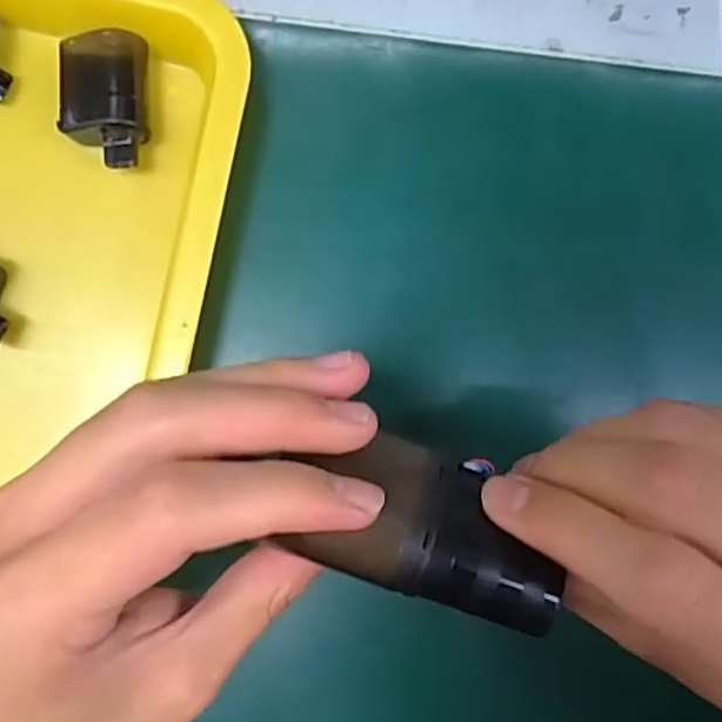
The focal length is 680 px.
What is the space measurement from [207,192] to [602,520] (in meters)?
0.210

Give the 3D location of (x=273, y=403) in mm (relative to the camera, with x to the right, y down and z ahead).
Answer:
(-19, 10, 152)

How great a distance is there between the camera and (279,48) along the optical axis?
319 mm

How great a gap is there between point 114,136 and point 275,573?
216 mm

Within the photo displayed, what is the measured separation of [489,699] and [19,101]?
0.343 meters

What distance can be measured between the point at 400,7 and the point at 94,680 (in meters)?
0.302

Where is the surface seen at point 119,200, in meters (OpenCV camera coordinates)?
(-0.109, -0.073, 0.319)

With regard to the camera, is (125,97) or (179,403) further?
(125,97)

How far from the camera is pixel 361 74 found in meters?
0.321

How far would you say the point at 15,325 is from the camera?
12.38 inches

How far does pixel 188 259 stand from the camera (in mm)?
288

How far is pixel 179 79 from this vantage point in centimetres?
31.7

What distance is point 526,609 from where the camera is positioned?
0.159 meters

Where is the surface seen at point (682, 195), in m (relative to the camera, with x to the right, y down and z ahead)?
(0.151, -0.077, 0.315)

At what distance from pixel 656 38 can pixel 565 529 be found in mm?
274

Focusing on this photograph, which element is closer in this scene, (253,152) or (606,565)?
(606,565)

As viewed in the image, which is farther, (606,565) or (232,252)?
(232,252)

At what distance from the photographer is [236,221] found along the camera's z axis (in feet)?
1.061

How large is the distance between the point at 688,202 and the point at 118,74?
0.262m

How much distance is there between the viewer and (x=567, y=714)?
0.305 metres

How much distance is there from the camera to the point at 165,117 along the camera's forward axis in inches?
12.58
